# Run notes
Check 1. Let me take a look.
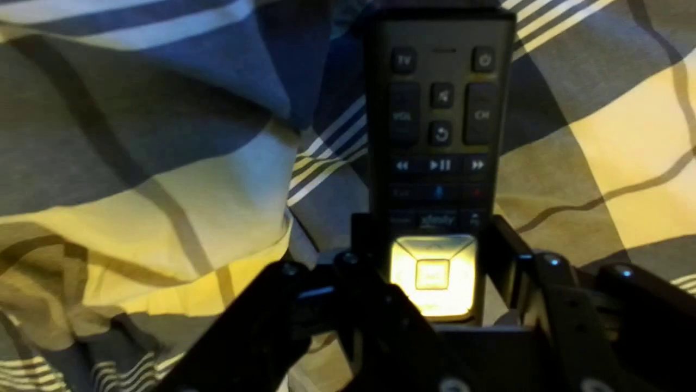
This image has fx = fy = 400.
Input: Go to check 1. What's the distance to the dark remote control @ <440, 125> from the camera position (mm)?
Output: 134
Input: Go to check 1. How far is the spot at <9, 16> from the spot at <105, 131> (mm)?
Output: 43
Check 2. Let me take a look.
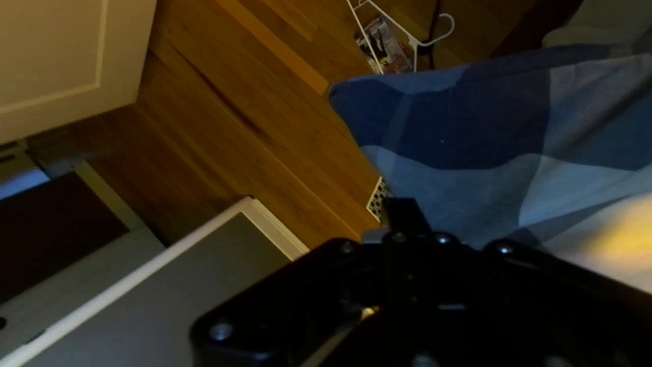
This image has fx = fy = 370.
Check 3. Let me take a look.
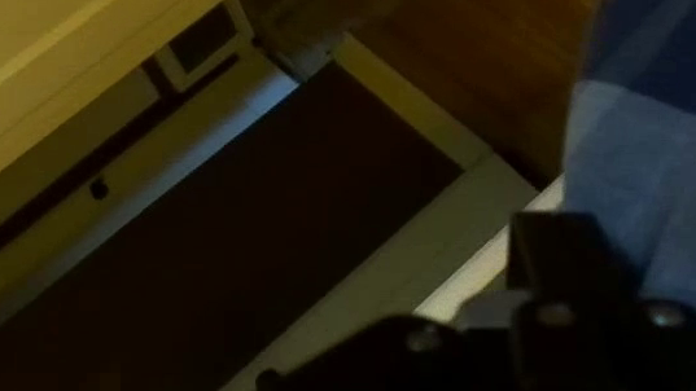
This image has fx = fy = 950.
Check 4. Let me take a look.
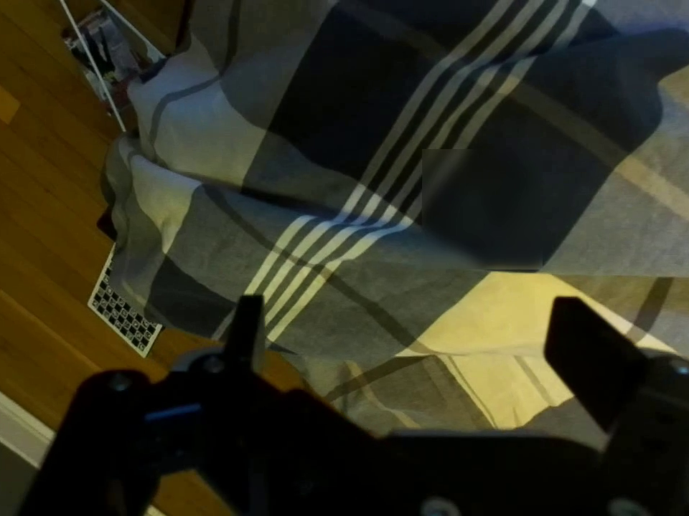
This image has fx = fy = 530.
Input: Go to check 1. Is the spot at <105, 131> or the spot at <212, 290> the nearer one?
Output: spot at <105, 131>
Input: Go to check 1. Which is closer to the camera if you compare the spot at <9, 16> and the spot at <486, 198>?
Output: spot at <9, 16>
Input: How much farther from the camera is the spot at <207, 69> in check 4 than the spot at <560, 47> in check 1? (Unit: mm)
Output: 52
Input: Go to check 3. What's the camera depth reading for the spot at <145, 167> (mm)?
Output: 3930
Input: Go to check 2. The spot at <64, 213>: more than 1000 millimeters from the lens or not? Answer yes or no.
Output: Yes
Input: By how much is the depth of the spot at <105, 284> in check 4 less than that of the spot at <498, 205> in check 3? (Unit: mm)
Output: 1656
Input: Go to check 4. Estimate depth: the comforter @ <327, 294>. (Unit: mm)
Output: 313
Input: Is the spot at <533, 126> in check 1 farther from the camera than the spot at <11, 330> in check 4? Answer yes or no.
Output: No
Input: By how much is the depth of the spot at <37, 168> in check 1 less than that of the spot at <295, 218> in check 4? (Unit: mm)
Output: 148
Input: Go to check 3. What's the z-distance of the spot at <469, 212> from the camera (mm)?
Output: 2896
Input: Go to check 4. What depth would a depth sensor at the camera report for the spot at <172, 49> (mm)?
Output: 979
